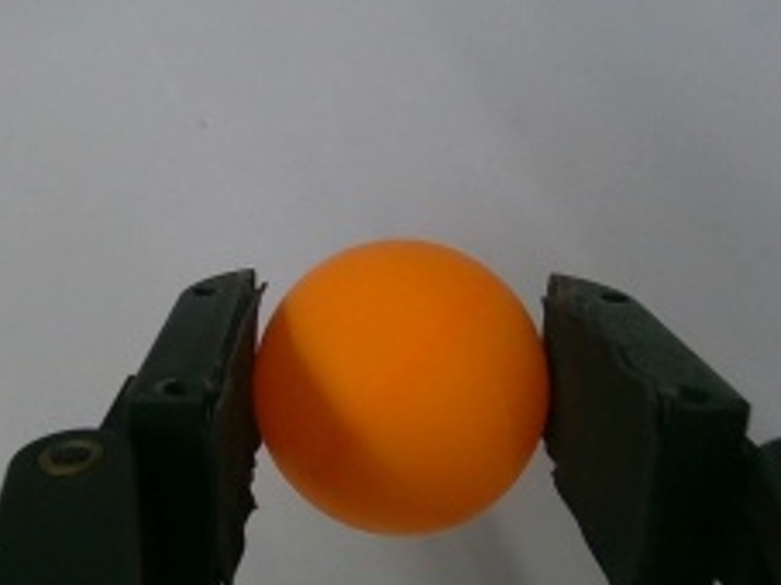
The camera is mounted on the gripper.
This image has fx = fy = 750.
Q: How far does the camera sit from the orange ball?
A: 82 mm.
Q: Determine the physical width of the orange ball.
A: 35 mm.
